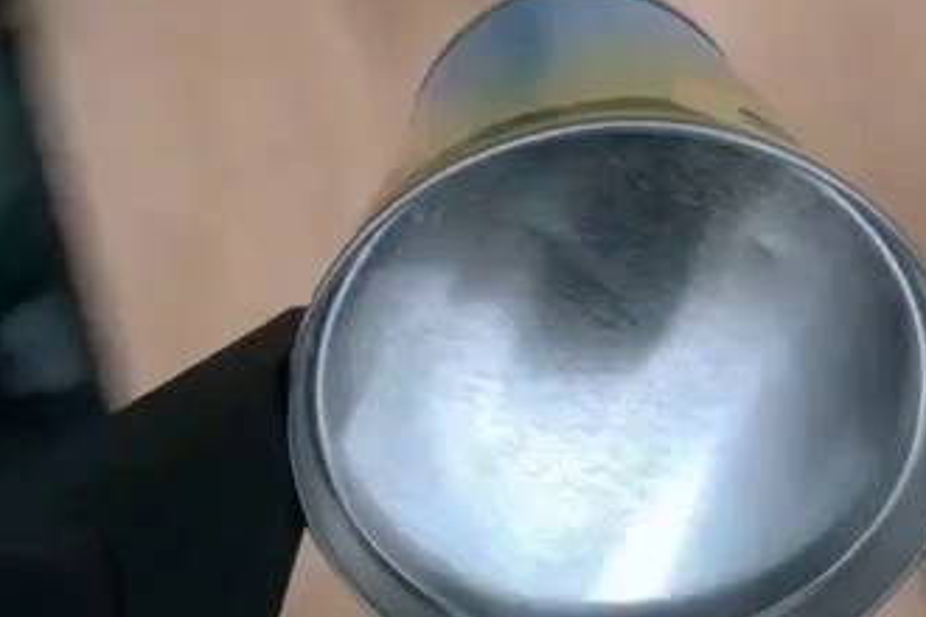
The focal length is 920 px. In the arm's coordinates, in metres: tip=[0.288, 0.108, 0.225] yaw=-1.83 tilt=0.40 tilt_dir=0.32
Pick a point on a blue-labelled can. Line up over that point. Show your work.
Blue-labelled can: pixel (618, 410)
Where the gripper would land: (621, 342)
Error right in the image: about 0.002 m
Error up in the image: about -0.001 m
Image right, in the arm's axes = (cos(yaw), sin(yaw)) = (cos(-1.83), sin(-1.83)) = (-0.256, -0.967)
Image up, in the arm's axes = (-sin(yaw), cos(yaw)) = (0.967, -0.256)
Move = error right * image right + error up * image up = 0.002 * (-0.256, -0.967) + (-0.001) * (0.967, -0.256) = (-0.001, -0.002) m
New position = tip + move = (0.288, 0.108) + (-0.001, -0.002) = (0.287, 0.106) m
Distance to move = sqrt((-0.001)^2 + (-0.002)^2) = 0.002 m
Lined up already (within 0.02 m)? 0.002 < 0.02, so yes
